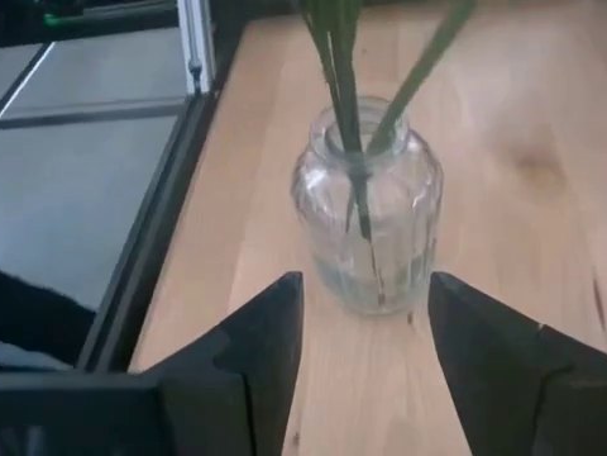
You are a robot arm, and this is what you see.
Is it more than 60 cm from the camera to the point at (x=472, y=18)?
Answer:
no
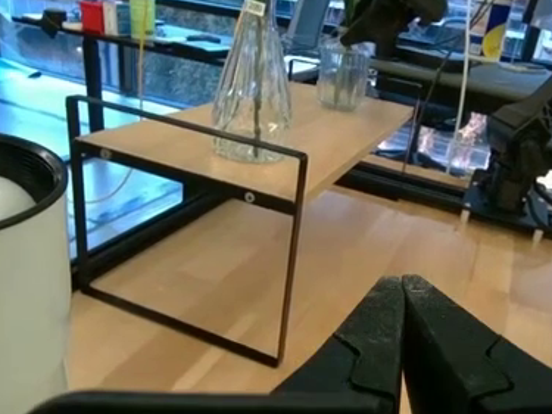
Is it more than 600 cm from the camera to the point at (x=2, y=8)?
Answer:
no
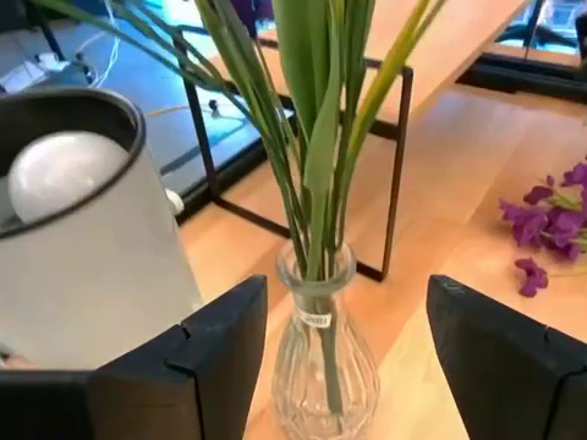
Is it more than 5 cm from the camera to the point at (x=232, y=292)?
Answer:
yes
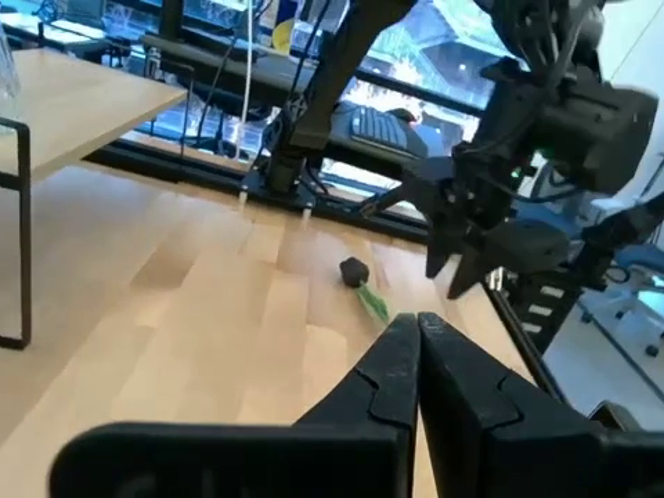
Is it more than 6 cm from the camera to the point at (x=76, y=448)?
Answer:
no
